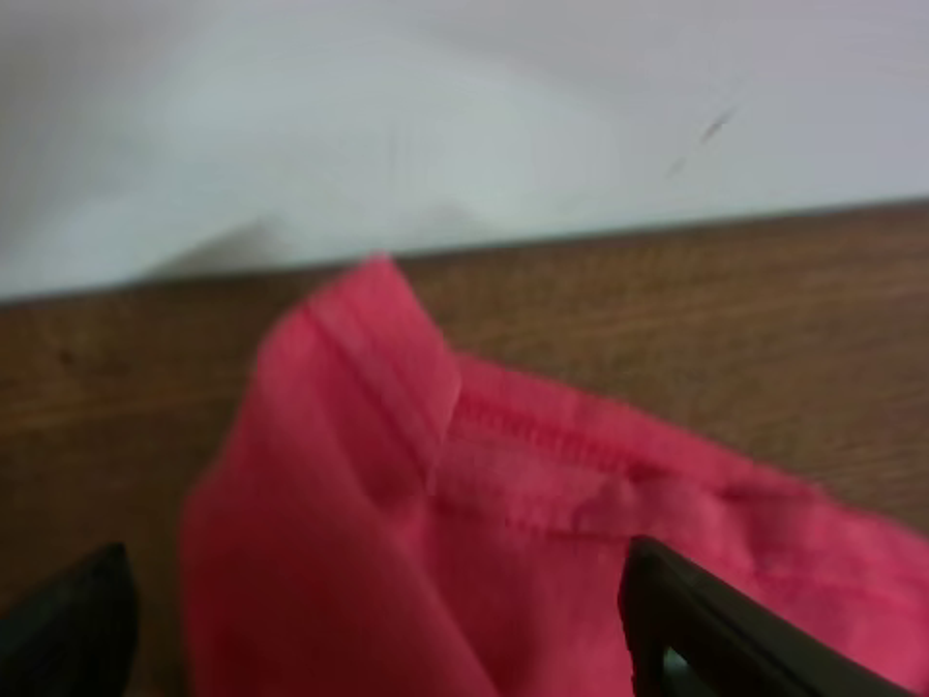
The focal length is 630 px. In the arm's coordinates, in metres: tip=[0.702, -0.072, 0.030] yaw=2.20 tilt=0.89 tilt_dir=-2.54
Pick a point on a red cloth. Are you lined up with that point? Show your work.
Red cloth: at (422, 502)
Going straight down, the gripper lands at: (371, 583)
Gap right in the image ~ 0.010 m
Gap up in the image ~ 0.016 m
Image right, in the arm's axes = (cos(yaw), sin(yaw)) = (cos(2.20), sin(2.20)) = (-0.589, 0.808)
Image up, in the arm's axes = (-sin(yaw), cos(yaw)) = (-0.808, -0.589)
Move = gap right * image right + gap up * image up = 0.010 * (-0.589, 0.808) + 0.016 * (-0.808, -0.589) = (-0.019, -0.001) m
Target = tip + move = (0.702, -0.072) + (-0.019, -0.001) = (0.683, -0.073) m
Distance to move = sqrt((-0.019)**2 + (-0.001)**2) = 0.019 m
Lined up (within 0.02 m)? 0.019 < 0.02, so yes
